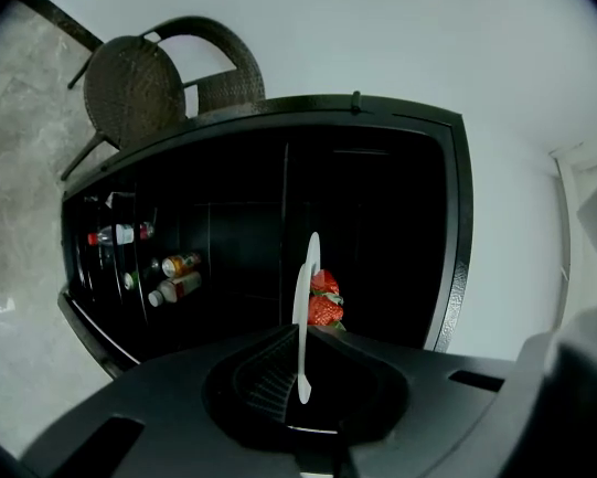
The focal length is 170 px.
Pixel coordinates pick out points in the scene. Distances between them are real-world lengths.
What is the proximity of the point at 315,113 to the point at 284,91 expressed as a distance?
1.862 feet

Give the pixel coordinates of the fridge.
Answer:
[385,230]

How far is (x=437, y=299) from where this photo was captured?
119 mm

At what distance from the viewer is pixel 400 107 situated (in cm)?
11.4

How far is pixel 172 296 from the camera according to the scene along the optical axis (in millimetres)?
384

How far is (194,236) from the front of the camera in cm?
46.9

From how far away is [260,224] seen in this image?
43.4 cm

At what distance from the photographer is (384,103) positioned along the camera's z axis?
11.6 cm

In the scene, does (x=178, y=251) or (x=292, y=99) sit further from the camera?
(x=178, y=251)

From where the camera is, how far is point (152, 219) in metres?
0.499

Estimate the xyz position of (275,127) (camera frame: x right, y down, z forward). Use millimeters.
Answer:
(-21, -101, 134)

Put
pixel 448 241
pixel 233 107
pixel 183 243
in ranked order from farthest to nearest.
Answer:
pixel 183 243 > pixel 233 107 > pixel 448 241

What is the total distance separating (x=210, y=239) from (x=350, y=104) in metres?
0.475

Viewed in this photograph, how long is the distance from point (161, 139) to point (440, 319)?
365 millimetres

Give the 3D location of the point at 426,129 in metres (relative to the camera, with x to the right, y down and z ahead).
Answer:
(0.114, -0.099, 0.112)

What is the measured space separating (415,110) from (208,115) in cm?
20.5

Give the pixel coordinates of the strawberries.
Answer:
[324, 303]

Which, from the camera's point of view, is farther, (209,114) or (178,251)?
(178,251)

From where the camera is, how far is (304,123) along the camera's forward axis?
5.11 inches
